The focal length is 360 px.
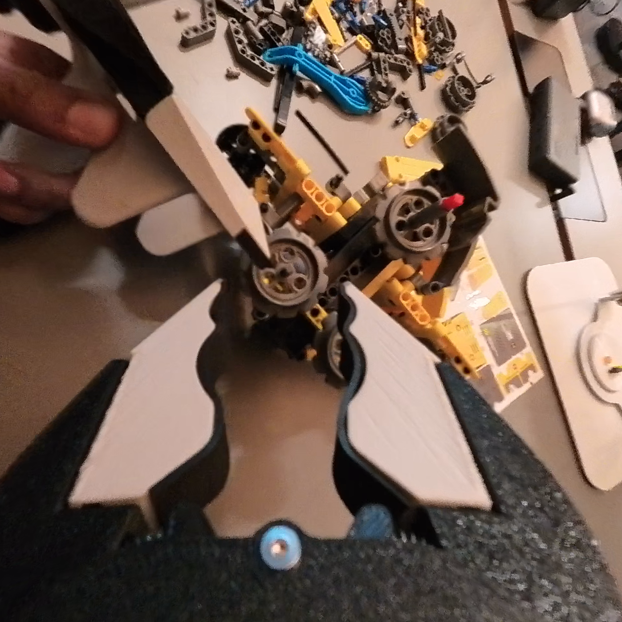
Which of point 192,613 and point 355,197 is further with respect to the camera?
point 355,197

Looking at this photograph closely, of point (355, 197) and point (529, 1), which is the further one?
point (529, 1)

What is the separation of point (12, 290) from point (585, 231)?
22.31 inches

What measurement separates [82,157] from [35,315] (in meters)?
0.088

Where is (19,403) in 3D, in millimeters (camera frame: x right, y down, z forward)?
(-149, 48, 171)

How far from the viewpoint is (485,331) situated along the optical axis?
0.341 m

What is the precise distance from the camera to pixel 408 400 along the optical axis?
0.273 feet

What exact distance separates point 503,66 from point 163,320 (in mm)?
501

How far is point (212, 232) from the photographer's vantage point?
7.40 inches

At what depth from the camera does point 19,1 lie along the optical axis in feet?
0.506

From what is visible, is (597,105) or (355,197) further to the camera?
(597,105)

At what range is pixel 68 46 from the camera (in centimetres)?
21.9

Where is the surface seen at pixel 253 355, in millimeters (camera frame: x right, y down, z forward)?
(-39, 30, 234)

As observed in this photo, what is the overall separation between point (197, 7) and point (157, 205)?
23.4 cm

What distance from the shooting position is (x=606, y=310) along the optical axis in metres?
0.429

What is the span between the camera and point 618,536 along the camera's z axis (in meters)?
0.361

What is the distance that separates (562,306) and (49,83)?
457mm

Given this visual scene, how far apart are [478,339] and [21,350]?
1.114 ft

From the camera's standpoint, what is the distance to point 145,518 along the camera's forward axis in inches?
2.32

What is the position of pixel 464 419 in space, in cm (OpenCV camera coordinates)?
(3.3, 2.4, 7.9)

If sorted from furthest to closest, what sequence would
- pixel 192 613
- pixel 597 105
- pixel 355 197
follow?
1. pixel 597 105
2. pixel 355 197
3. pixel 192 613

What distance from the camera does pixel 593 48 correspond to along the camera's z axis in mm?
2430

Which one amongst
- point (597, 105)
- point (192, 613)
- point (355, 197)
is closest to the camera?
point (192, 613)
